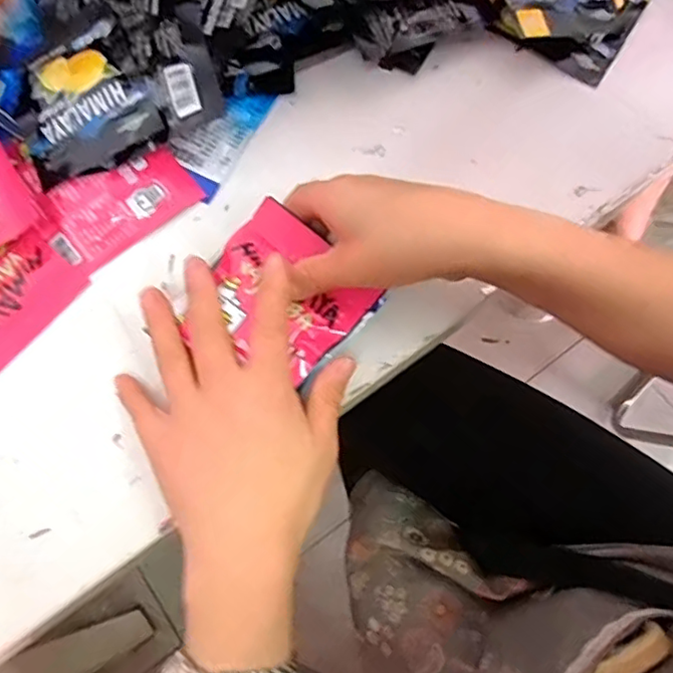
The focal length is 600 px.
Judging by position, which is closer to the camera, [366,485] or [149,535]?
[149,535]

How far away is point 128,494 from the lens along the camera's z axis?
338 mm

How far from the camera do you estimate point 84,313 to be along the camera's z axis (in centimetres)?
37.6

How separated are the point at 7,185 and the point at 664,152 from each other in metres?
0.42

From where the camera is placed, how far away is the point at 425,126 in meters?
0.41

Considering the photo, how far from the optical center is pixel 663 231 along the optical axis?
3.901ft

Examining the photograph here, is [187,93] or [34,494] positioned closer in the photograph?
[34,494]

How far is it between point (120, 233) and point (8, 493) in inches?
6.55

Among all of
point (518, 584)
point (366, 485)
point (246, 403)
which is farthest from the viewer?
point (366, 485)

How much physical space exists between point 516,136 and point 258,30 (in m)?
0.19

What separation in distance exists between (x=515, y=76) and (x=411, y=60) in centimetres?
7.3

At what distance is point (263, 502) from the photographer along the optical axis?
284 mm

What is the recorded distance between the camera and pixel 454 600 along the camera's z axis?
468 millimetres

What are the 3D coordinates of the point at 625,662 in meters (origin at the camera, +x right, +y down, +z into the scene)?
(0.170, 0.192, 0.346)

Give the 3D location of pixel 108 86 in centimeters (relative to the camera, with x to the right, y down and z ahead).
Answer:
(-14.5, -15.9, 39.2)

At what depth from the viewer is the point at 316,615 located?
38.82 inches

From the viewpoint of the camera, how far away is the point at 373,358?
354 mm

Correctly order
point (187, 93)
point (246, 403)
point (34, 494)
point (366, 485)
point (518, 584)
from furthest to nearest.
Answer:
point (366, 485) > point (518, 584) > point (187, 93) > point (34, 494) > point (246, 403)

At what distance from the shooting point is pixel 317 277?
32.0 centimetres

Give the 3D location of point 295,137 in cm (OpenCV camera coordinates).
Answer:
(-2.7, -13.3, 40.7)

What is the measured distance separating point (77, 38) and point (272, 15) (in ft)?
0.42

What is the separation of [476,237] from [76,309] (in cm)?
24.8
